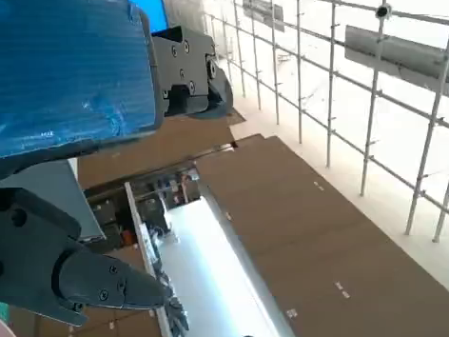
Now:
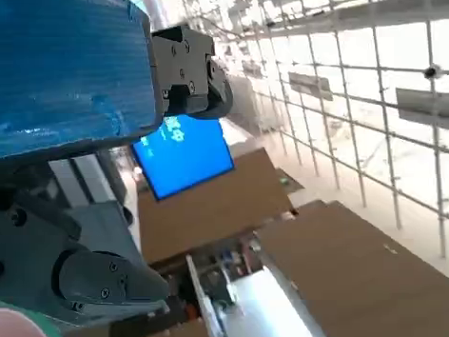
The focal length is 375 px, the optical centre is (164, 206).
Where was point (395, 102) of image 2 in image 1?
[343, 40]
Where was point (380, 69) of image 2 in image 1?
[334, 2]
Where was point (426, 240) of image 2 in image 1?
[350, 179]
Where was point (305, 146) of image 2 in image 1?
[251, 77]
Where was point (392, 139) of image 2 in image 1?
[334, 78]
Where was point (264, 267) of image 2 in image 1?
[201, 198]
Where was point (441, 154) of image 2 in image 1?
[377, 98]
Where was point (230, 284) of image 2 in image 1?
[167, 212]
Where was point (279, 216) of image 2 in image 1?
[219, 148]
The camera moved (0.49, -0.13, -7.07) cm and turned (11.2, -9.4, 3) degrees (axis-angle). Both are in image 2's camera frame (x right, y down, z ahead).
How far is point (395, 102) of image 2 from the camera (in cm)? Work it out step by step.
In image 1: (343, 40)
Lens distortion: small
Without the rotation = (343, 40) rotated by (-11.2, 9.4, -3) degrees = (402, 100)
Parallax in x = 402 - 395 = 7 px, too small to triangulate
Estimated depth ≈ 301.2 cm
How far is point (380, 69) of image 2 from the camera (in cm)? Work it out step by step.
In image 1: (334, 2)
Lens distortion: small
Without the rotation = (334, 2) rotated by (-11.2, 9.4, -3) degrees = (386, 66)
Parallax in x = 386 - 380 = 6 px, too small to triangulate
Estimated depth ≈ 298.4 cm
